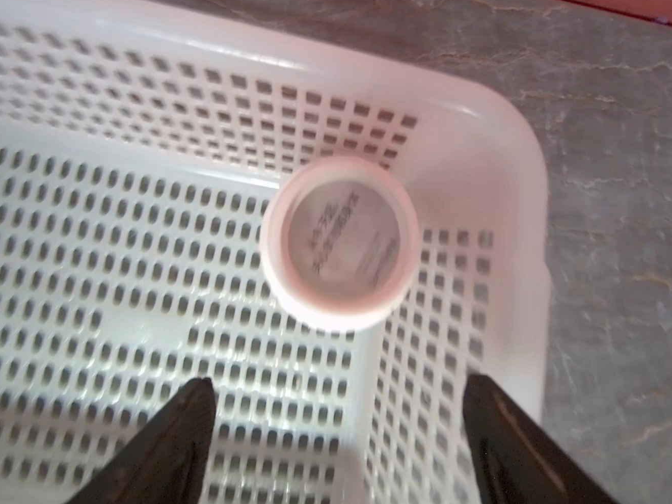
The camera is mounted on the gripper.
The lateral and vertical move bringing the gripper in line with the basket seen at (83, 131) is 5.8 inches to the left and 1.3 inches up.
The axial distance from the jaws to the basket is 5.3 inches.
